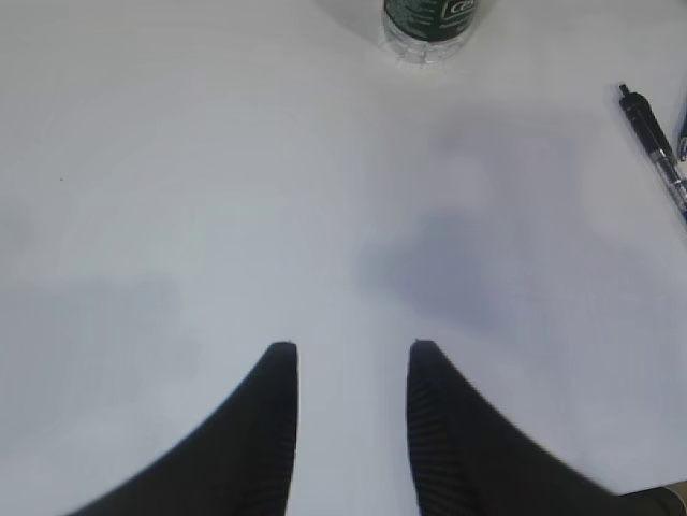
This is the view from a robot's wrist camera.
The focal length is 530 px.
end-effector offset to the pen at column 655, row 145 (meters; positive means right and down and forward):
(0.200, -0.005, 0.248)
